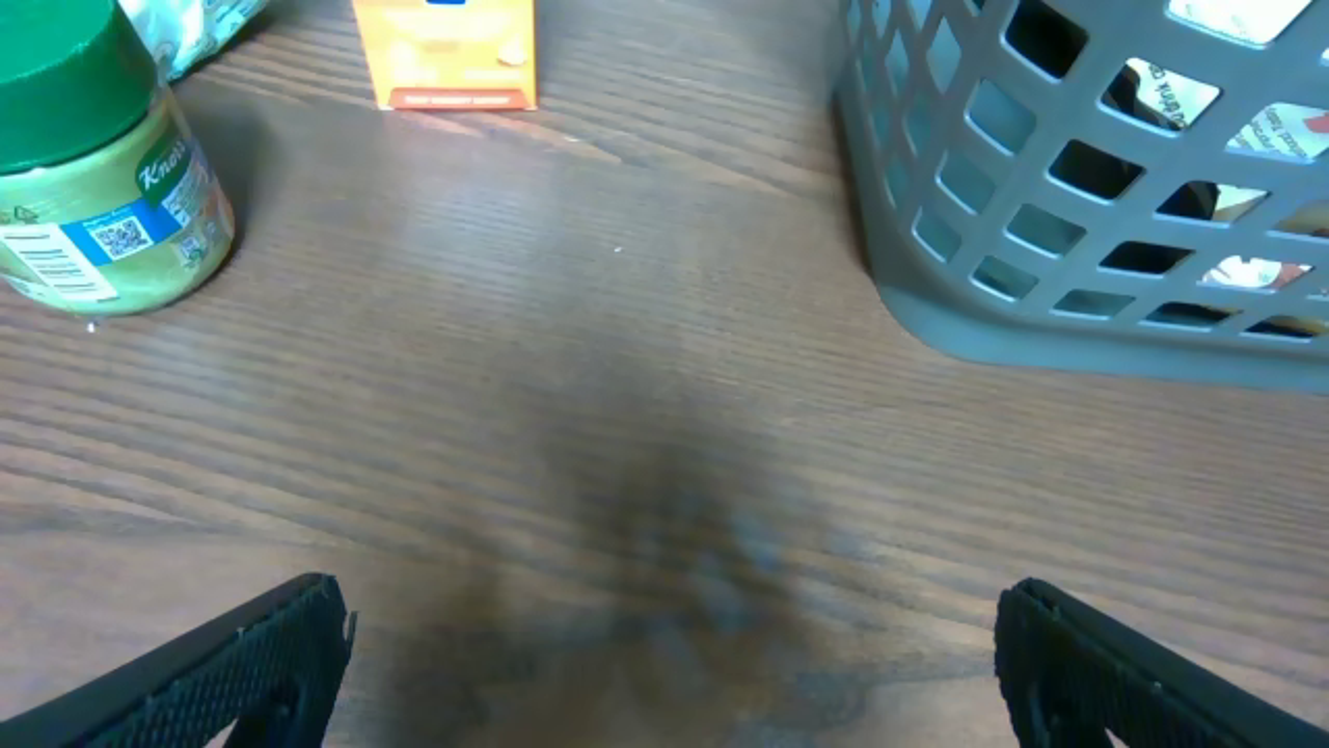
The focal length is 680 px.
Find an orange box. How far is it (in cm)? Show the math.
Pixel: (443, 48)
Endpoints: (366, 55), (534, 55)
Size in the image = 534 - 366 = 168 px
True size: about 6.6 cm
Distance = focal length * true size / size in the image = 680 * 6.6 / 168 = 26.7 cm
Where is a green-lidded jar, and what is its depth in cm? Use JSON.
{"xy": [94, 177], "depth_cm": 18.0}
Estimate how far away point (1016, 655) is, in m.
0.090
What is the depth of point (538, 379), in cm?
22.6
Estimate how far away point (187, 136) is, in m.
0.206
